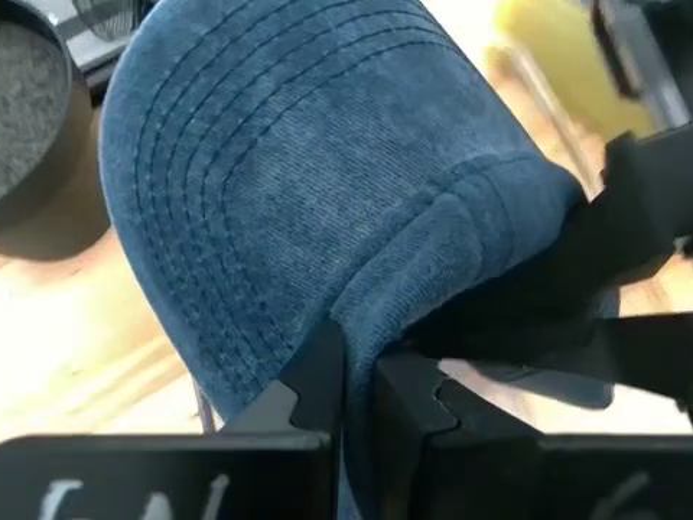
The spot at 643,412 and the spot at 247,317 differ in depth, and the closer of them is the spot at 247,317.
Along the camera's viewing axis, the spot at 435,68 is 126 mm out.
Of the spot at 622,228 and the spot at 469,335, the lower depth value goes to the spot at 622,228.
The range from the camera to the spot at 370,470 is 89 mm.
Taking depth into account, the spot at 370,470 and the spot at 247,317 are 51 mm apart.
